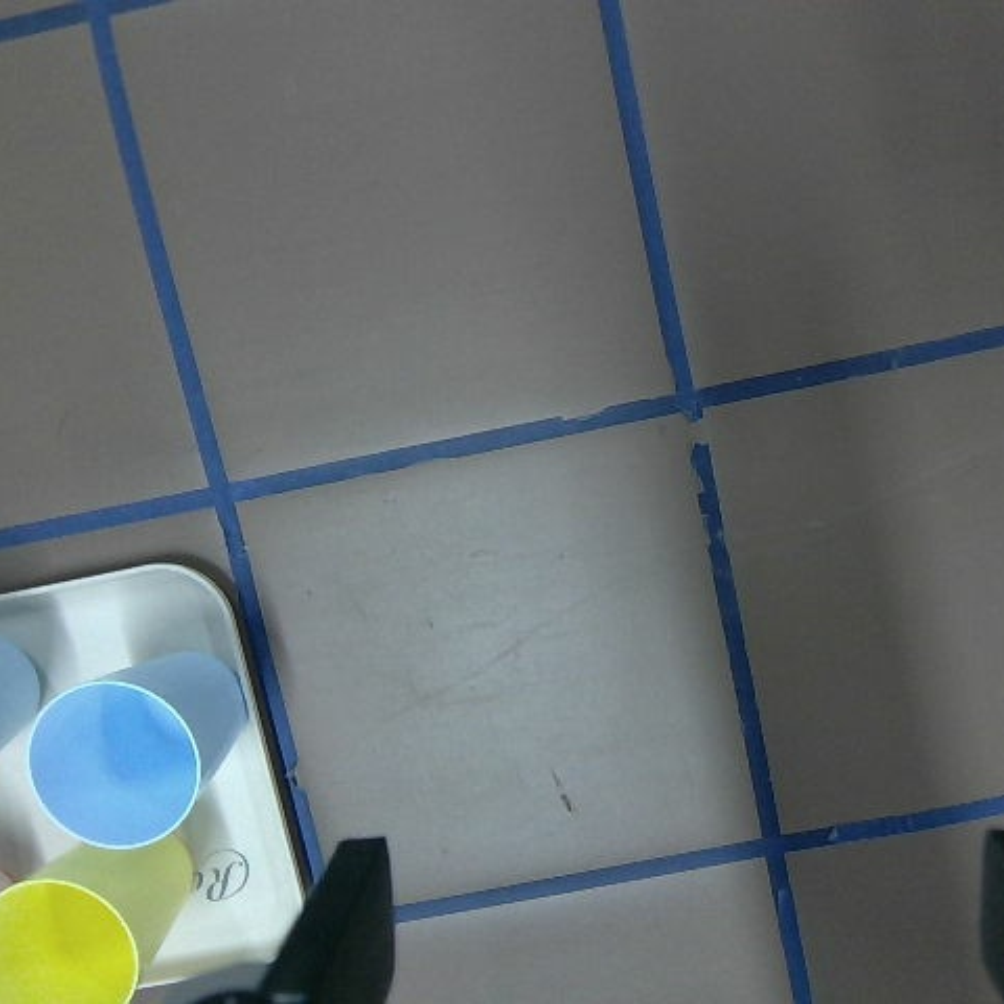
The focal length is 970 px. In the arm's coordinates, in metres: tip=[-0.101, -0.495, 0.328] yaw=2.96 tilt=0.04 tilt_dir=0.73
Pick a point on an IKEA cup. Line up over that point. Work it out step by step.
IKEA cup: pixel (72, 936)
Spot straight below the gripper: (645, 531)
Gap right in the image ≈ -0.264 m
Gap up in the image ≈ -0.174 m
Image right, in the arm's axes = (cos(yaw), sin(yaw)) = (cos(2.96), sin(2.96)) = (-0.984, 0.181)
Image up, in the arm's axes = (-sin(yaw), cos(yaw)) = (-0.181, -0.984)
Move = gap right * image right + gap up * image up = -0.264 * (-0.984, 0.181) + (-0.174) * (-0.181, -0.984) = (0.291, 0.123) m
New position = tip + move = (-0.101, -0.495) + (0.291, 0.123) = (0.190, -0.372) m
Distance to move = sqrt(0.291^2 + 0.123^2) = 0.316 m
Already lined up (within 0.02 m)? 0.316 >= 0.02, so no
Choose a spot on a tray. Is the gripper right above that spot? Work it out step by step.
Tray: pixel (82, 628)
Spot straight below the gripper: (645, 531)
Gap right in the image ≈ -0.288 m
Gap up in the image ≈ -0.048 m
Image right, in the arm's axes = (cos(yaw), sin(yaw)) = (cos(2.96), sin(2.96)) = (-0.984, 0.181)
Image up, in the arm's axes = (-sin(yaw), cos(yaw)) = (-0.181, -0.984)
Move = gap right * image right + gap up * image up = -0.288 * (-0.984, 0.181) + (-0.048) * (-0.181, -0.984) = (0.292, -0.005) m
New position = tip + move = (-0.101, -0.495) + (0.292, -0.005) = (0.191, -0.500) m
Distance to move = sqrt(0.292^2 + (-0.005)^2) = 0.292 m
Lined up (within 0.02 m)? 0.292 >= 0.02, so no
